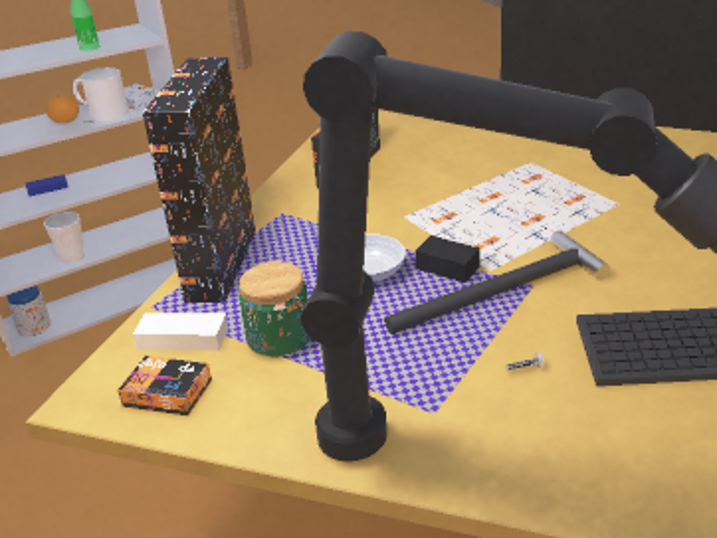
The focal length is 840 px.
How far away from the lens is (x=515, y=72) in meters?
2.11

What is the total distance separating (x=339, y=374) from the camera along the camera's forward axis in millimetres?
891

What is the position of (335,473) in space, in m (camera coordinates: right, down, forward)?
(-0.022, 0.221, 0.931)

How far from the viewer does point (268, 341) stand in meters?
1.08

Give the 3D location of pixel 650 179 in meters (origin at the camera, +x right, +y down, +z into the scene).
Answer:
(0.265, -0.081, 0.730)

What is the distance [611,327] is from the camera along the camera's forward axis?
1.07 meters

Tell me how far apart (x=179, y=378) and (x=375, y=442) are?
261 mm

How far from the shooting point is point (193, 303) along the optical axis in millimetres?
1216

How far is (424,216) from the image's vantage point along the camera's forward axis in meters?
1.37

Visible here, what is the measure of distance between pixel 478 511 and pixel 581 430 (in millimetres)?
165

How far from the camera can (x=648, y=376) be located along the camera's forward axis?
3.248 ft

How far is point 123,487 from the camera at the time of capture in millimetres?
1853

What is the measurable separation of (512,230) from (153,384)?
0.59 meters

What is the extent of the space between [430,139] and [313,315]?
2.775 feet

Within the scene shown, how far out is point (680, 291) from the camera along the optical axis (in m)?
1.15

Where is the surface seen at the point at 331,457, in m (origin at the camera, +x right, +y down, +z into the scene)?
(-0.027, 0.207, 0.944)
